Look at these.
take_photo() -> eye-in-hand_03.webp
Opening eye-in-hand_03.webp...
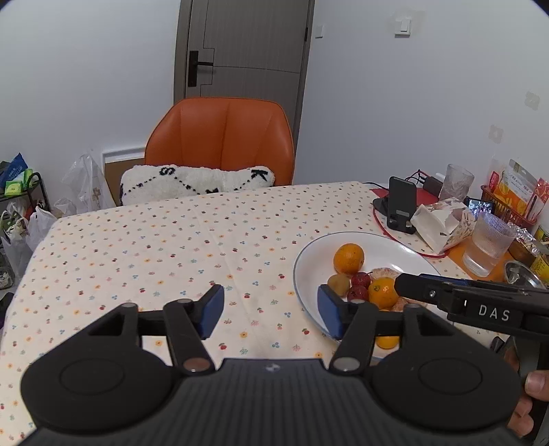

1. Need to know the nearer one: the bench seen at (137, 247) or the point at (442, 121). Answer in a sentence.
Out of the bench seen at (137, 247) and the point at (442, 121), closest to the camera is the bench seen at (137, 247).
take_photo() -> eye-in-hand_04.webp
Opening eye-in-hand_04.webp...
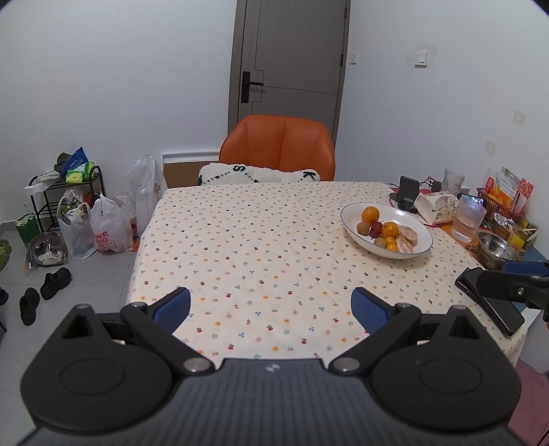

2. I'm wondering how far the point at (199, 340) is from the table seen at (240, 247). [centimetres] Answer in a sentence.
The straight-line distance between the table seen at (240, 247) and the point at (199, 340) is 20.5 centimetres.
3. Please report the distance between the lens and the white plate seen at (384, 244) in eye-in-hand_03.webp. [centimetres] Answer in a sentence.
The image puts the white plate seen at (384, 244) in eye-in-hand_03.webp at a depth of 34.5 centimetres.
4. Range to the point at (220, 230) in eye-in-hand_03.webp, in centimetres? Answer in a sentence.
Measured from the camera, the point at (220, 230) in eye-in-hand_03.webp is 39.7 centimetres away.
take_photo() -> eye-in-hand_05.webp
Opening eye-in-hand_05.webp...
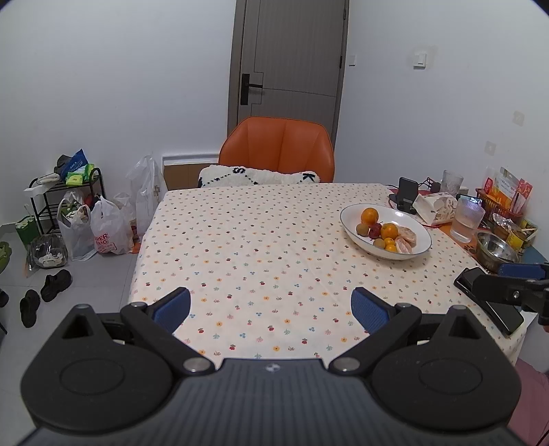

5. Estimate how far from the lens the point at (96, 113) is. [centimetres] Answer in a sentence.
The estimated depth of the point at (96, 113) from the camera is 139.4 centimetres.
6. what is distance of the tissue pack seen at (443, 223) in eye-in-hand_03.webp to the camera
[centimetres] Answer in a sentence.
Measured from the camera, the tissue pack seen at (443, 223) in eye-in-hand_03.webp is 37.2 centimetres away.
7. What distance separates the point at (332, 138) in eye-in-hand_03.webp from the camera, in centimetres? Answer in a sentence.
The distance from the camera to the point at (332, 138) in eye-in-hand_03.webp is 146.1 centimetres.
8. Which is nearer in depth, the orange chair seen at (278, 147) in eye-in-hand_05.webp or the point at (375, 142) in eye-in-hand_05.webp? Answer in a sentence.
Of the two, the orange chair seen at (278, 147) in eye-in-hand_05.webp and the point at (375, 142) in eye-in-hand_05.webp, the one nearest the camera is the orange chair seen at (278, 147) in eye-in-hand_05.webp.
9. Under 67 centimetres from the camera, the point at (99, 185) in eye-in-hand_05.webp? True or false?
false
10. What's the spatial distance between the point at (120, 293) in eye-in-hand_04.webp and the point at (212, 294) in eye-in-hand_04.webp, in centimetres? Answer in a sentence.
The distance from the point at (120, 293) in eye-in-hand_04.webp to the point at (212, 294) in eye-in-hand_04.webp is 120.9 centimetres.
